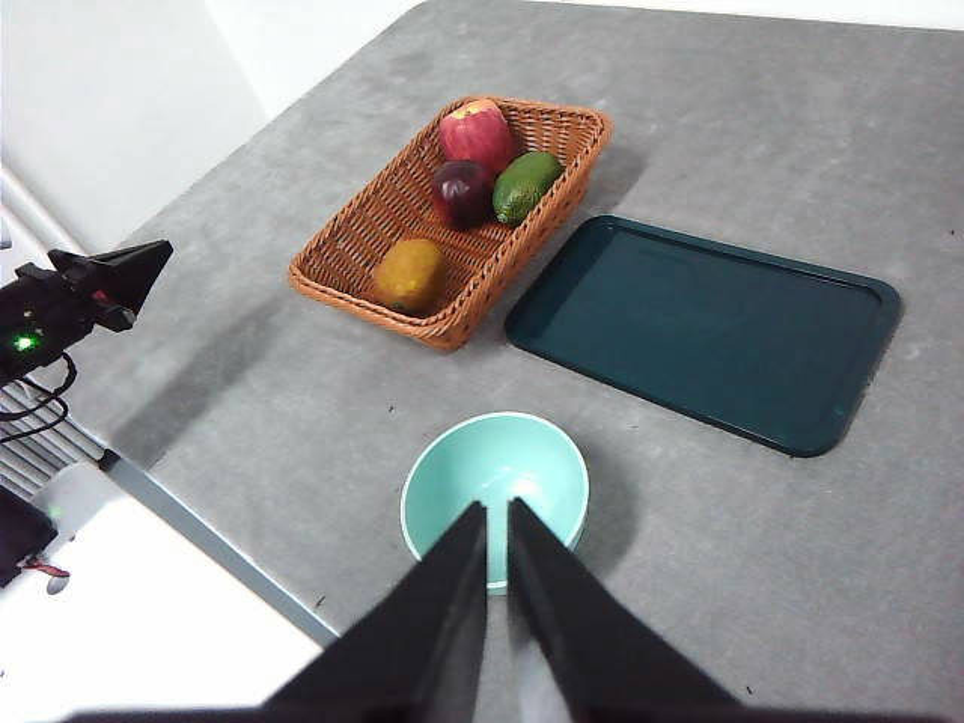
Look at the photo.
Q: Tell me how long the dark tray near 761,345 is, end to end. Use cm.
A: 26.6 cm
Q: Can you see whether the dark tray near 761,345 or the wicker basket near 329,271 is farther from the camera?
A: The wicker basket
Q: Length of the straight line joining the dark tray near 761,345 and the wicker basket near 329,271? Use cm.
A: 37.2 cm
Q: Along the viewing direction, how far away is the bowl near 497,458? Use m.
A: 0.469 m
